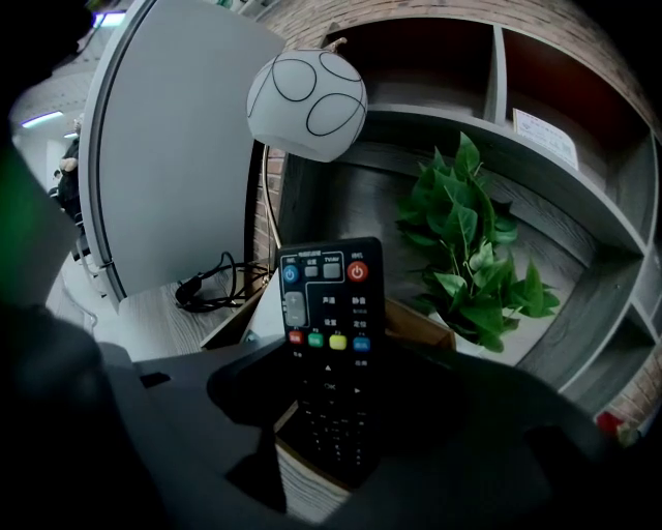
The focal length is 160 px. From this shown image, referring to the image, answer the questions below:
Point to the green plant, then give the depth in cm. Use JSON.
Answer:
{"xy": [470, 258], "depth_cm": 19.0}

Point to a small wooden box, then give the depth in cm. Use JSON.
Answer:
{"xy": [420, 323], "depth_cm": 16.9}

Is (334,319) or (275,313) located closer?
(334,319)

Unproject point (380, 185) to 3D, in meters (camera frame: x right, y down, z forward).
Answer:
(0.100, -0.176, 0.335)

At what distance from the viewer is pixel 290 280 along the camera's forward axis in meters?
0.08

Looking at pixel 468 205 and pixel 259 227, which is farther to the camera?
pixel 259 227

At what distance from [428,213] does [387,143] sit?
0.21m

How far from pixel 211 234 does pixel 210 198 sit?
0.13 m

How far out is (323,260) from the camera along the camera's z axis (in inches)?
2.94

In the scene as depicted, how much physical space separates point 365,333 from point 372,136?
359 millimetres

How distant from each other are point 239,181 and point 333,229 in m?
0.40

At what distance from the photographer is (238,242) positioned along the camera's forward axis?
1.923 ft

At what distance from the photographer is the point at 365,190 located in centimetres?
36.0

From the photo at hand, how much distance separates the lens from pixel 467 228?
0.537 ft

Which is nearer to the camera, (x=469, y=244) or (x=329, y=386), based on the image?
(x=329, y=386)

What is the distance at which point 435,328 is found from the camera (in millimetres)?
159

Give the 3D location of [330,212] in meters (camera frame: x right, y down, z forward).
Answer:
(-0.019, -0.141, 0.438)

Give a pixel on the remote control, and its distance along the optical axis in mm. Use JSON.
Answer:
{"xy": [329, 311], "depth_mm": 75}

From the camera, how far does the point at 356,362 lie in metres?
0.07

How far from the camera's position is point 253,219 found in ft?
2.19

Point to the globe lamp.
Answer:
(306, 105)
